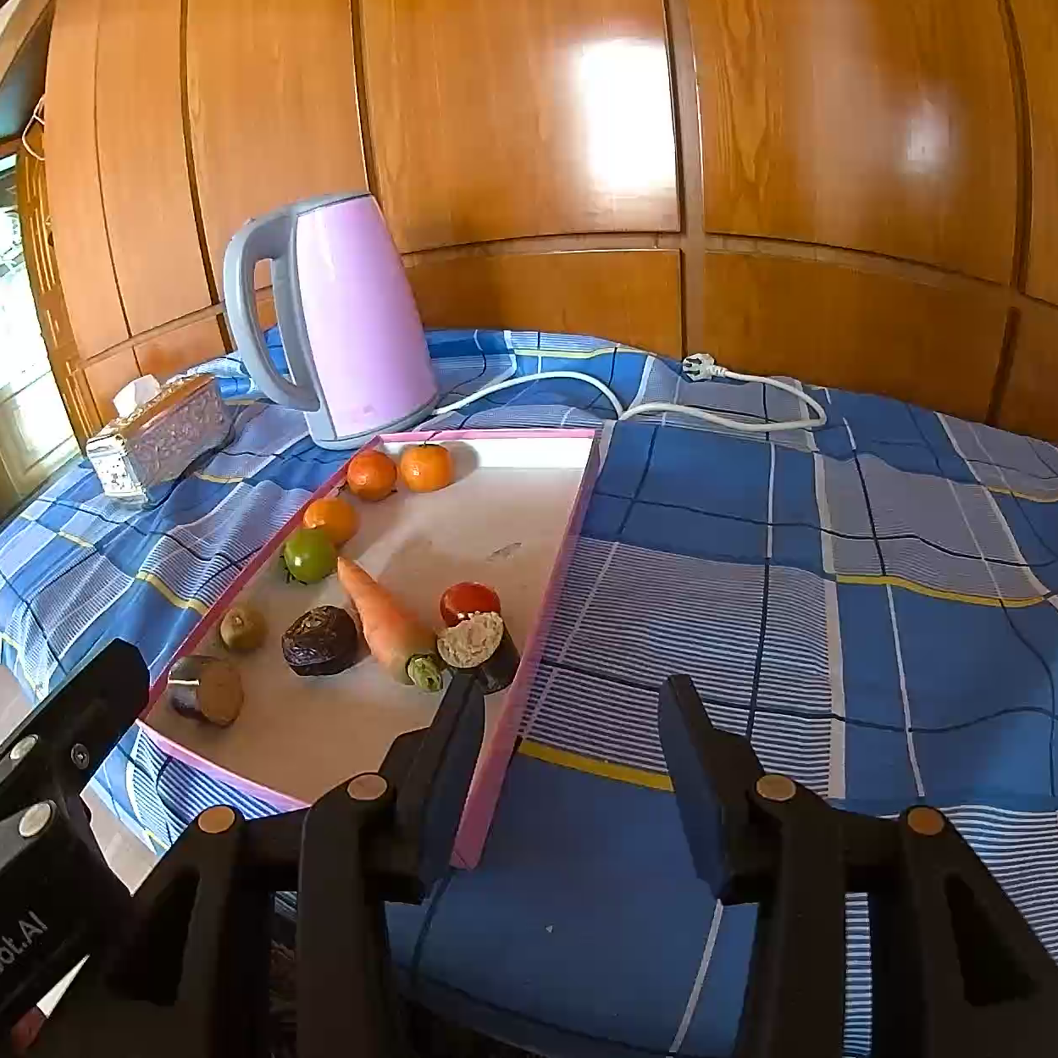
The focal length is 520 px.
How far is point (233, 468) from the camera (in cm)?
48.3
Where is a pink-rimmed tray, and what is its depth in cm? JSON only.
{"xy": [572, 514], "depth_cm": 28.8}
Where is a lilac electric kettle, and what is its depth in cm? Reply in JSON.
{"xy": [336, 322], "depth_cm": 39.8}
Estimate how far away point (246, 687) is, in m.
0.235
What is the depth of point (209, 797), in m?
0.187
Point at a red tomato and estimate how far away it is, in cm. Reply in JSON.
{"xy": [469, 601], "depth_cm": 24.8}
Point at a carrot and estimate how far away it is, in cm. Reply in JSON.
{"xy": [383, 618], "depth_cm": 23.7}
